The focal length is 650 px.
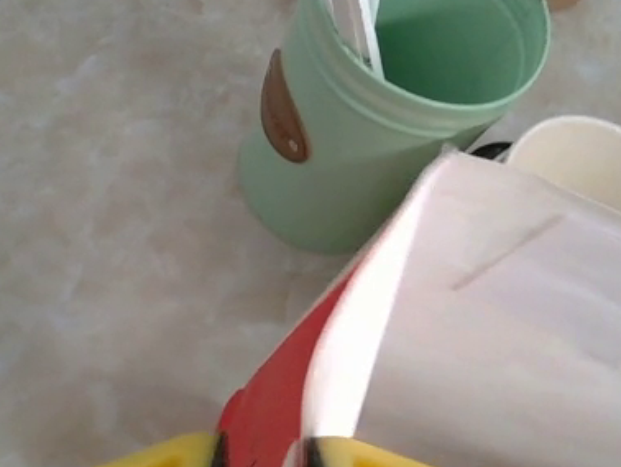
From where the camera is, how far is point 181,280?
35.2 cm

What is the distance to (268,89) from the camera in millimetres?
314

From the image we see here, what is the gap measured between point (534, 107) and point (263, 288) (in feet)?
0.815

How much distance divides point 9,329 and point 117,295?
57mm

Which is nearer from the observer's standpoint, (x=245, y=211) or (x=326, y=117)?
(x=326, y=117)

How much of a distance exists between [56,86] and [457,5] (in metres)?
0.230

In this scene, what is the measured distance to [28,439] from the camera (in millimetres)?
301

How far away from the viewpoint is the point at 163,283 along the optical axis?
34.9cm

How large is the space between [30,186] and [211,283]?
11.4cm

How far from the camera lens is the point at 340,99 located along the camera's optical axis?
26.2 centimetres

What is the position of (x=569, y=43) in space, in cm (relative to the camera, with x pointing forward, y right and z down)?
(51.1, 19.9, -14.7)

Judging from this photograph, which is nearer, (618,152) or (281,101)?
(618,152)

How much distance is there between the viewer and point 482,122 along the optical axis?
0.863 feet

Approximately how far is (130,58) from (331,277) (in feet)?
0.603

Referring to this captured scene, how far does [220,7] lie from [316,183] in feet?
0.602

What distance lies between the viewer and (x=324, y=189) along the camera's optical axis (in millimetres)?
318

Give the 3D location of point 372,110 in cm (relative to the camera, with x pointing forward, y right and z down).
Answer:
(25.7, 2.4, -4.8)

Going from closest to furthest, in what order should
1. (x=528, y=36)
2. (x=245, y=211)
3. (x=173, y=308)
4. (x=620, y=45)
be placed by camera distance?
1. (x=528, y=36)
2. (x=173, y=308)
3. (x=245, y=211)
4. (x=620, y=45)

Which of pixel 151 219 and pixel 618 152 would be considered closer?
pixel 618 152

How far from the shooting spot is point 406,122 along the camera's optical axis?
25.6cm

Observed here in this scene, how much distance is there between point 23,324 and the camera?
320 mm

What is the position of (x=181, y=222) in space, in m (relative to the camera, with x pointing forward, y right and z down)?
(0.365, -0.074, -0.006)

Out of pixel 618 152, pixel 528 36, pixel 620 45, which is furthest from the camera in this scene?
pixel 620 45
